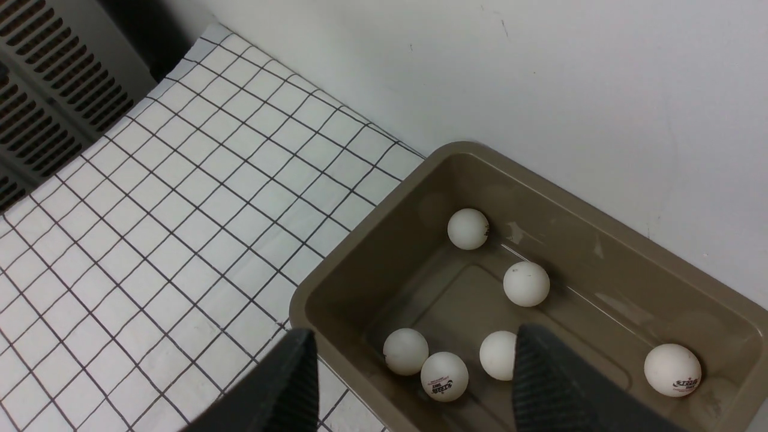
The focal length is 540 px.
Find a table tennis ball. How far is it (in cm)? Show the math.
Pixel: (444, 369)
Edges: (427, 359), (461, 394)
Size in the image = √((461 − 427)² + (394 − 359)²) = 49 px
Real size ≈ 3.9 cm
Depth = focal length × real size / size in the image = 540 × 3.9 / 49 = 43.0 cm
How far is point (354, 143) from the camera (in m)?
0.643
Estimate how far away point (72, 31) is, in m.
0.816
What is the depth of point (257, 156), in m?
0.659
